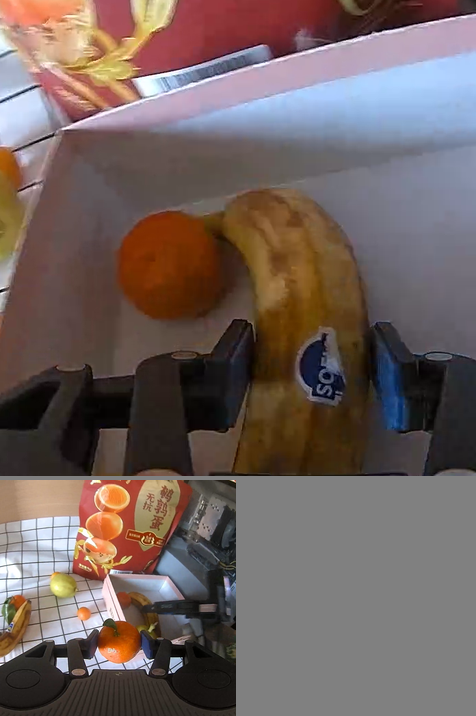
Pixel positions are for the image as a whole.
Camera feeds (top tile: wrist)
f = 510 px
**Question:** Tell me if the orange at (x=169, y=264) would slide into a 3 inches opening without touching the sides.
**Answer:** Yes

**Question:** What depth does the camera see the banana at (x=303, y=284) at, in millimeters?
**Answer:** The camera is 158 millimeters from the banana at (x=303, y=284).

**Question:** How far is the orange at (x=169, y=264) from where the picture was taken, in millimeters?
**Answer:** Roughly 181 millimeters from the viewpoint.

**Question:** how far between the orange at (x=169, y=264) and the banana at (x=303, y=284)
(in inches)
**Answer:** Somewhere around 2.1 inches.

